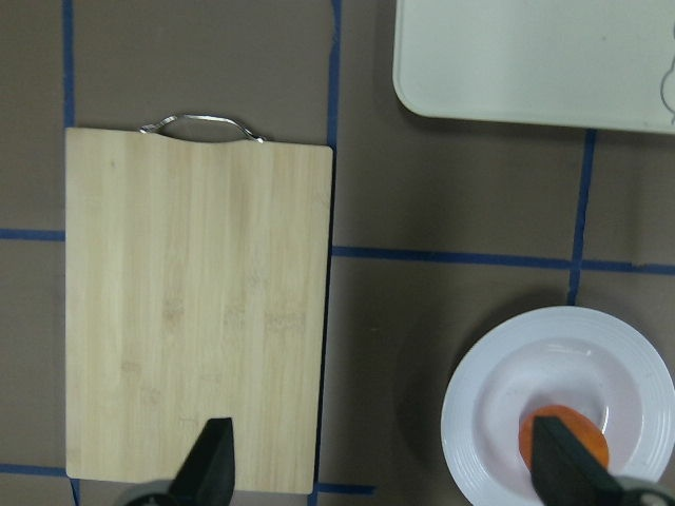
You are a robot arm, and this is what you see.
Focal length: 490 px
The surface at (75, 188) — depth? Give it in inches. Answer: 17.7in
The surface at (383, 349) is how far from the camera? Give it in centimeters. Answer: 47.9cm
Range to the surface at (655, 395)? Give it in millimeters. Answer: 454mm
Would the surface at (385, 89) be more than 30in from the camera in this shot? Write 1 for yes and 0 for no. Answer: 0
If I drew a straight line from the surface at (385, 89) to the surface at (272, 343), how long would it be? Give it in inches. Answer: 10.3in
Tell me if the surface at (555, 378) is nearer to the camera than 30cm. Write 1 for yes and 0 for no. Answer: 0
